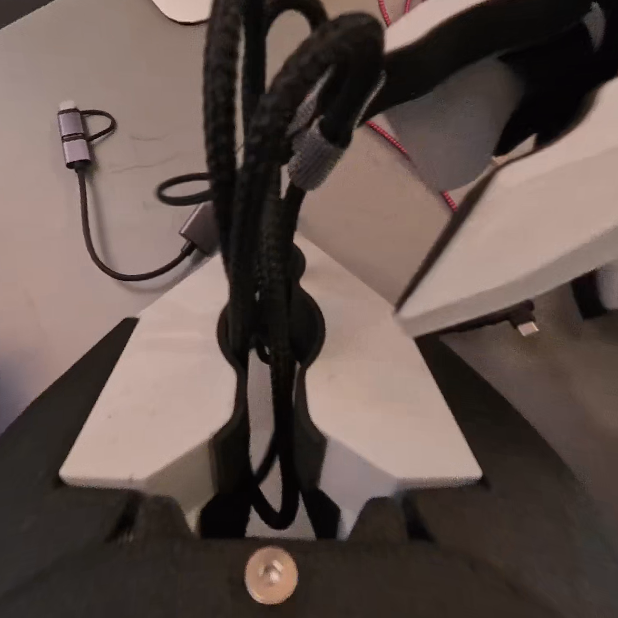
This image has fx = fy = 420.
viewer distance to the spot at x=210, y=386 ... 8 cm.
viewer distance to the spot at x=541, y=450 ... 7 cm.
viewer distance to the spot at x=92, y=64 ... 30 cm.
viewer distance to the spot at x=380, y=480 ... 7 cm.
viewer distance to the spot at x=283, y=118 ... 7 cm.
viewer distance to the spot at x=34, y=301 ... 25 cm.
